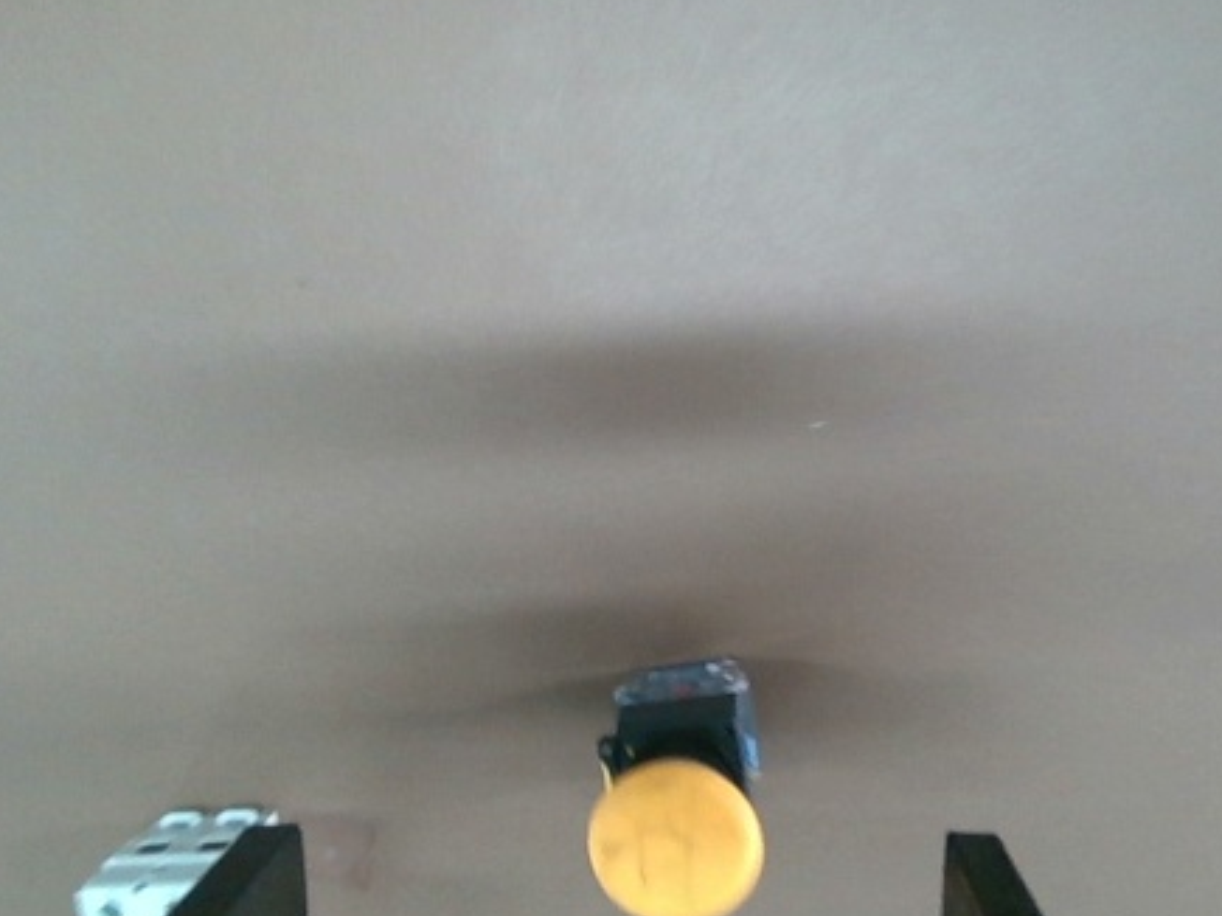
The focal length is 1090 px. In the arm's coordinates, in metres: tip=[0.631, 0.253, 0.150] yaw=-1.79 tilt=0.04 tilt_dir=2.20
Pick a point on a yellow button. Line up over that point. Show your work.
Yellow button: at (672, 833)
Spot straight below the gripper: (679, 592)
Offset right in the image ≈ 0.001 m
Offset up in the image ≈ -0.034 m
Image right, in the arm's axes = (cos(yaw), sin(yaw)) = (cos(-1.79), sin(-1.79)) = (-0.217, -0.976)
Image up, in the arm's axes = (-sin(yaw), cos(yaw)) = (0.976, -0.217)
Move = offset right * image right + offset up * image up = 0.001 * (-0.217, -0.976) + (-0.034) * (0.976, -0.217) = (-0.033, 0.006) m
Target = tip + move = (0.631, 0.253) + (-0.033, 0.006) = (0.598, 0.259) m
Length of the move = sqrt((-0.033)^2 + 0.006^2) = 0.034 m
Lined up before moving (within 0.02 m)? 0.034 >= 0.02, so no
